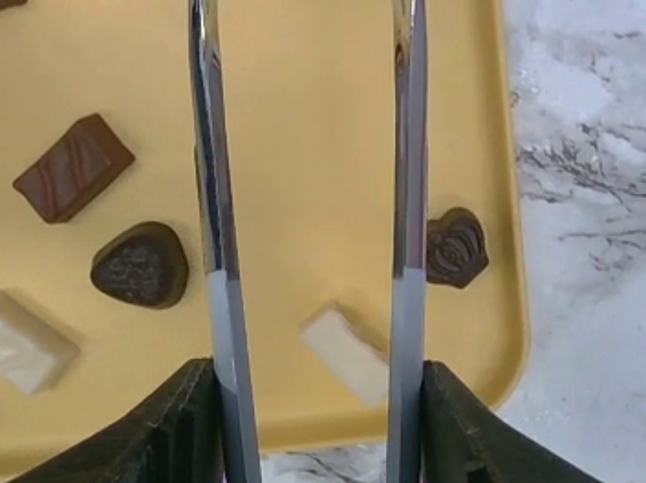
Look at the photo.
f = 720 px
### If this image is rotated 90 degrees clockwise, would the cream-white cube seen at 6,333 end up below or above the gripper?
Above.

### If only the left half of the picture were kept, would the cream-white cube seen at 6,333 be cropped out?
No.

